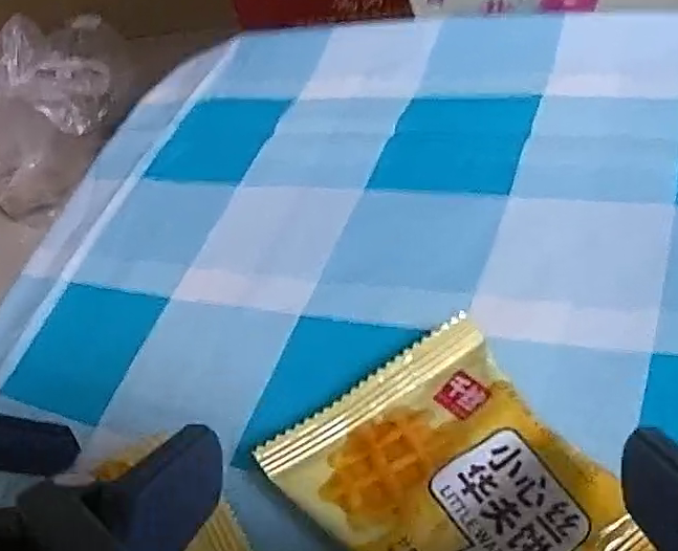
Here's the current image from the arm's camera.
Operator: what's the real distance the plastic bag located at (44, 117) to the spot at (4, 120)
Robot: 5.4 centimetres
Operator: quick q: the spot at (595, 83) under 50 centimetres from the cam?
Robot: yes
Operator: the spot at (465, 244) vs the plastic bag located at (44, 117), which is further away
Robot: the plastic bag located at (44, 117)
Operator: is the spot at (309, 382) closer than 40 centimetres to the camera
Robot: yes
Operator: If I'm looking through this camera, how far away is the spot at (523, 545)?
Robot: 16.6 centimetres
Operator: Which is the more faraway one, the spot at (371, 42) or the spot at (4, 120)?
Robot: the spot at (4, 120)
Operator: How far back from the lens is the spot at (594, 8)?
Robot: 30.6 centimetres
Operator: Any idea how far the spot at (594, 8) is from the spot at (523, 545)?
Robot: 23.4 centimetres
